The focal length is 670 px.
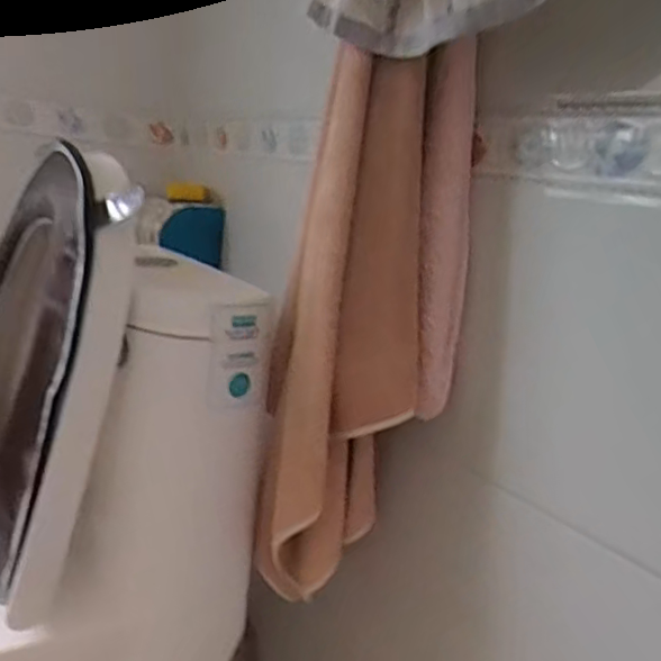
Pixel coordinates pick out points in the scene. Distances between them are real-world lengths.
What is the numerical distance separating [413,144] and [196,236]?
603 mm

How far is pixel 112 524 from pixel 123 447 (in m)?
0.089

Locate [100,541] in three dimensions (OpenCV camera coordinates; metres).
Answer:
(-0.250, 0.229, 0.729)

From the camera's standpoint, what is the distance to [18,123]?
1.209 metres

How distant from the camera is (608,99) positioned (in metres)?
0.571

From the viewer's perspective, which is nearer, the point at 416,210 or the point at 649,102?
the point at 649,102

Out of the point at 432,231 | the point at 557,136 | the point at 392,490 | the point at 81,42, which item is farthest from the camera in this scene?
the point at 81,42

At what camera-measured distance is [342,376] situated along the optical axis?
0.667 meters

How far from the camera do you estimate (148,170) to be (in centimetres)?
134.4

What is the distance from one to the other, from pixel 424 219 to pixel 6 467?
1.589 ft

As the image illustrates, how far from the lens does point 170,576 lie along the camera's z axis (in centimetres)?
74.9

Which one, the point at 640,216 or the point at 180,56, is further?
the point at 180,56

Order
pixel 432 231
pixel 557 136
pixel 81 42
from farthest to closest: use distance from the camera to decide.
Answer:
pixel 81 42, pixel 432 231, pixel 557 136

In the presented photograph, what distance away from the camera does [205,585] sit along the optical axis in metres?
0.763

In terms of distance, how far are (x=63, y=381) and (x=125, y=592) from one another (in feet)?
0.908

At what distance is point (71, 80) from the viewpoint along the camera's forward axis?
1222 mm

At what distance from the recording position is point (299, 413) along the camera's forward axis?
0.689 metres

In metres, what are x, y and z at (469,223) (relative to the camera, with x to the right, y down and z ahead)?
(0.145, -0.112, 0.701)

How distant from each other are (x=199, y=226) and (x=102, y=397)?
1.884 feet

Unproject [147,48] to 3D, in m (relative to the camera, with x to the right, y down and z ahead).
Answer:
(-0.353, -0.544, 1.294)

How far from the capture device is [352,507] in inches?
30.54

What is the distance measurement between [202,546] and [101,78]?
90.9 cm

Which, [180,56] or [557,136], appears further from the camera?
[180,56]
